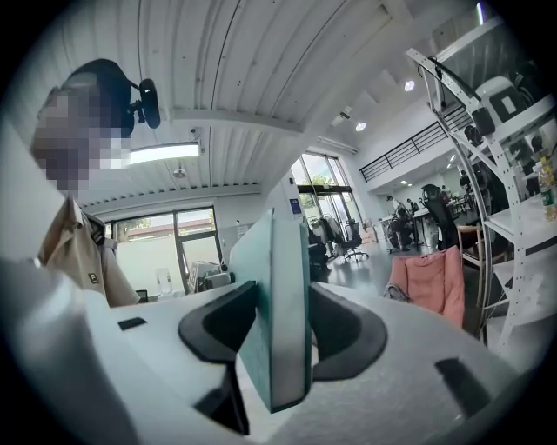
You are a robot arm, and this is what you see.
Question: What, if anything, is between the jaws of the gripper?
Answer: A pale teal object that looks like a hardcover book is between the jaws.

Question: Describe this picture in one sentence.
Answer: A fisheye view shows a black gripper around a pale teal, book-like object at a white table, with a person wearing headphones on the left and a bright, open workspace with chairs and shelving behind.

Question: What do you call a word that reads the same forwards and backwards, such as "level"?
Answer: Such a word is called a palindrome.

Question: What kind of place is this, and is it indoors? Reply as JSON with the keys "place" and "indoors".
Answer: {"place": "open office or workshop", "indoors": true}

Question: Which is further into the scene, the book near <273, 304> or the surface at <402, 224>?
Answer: surface at <402, 224>

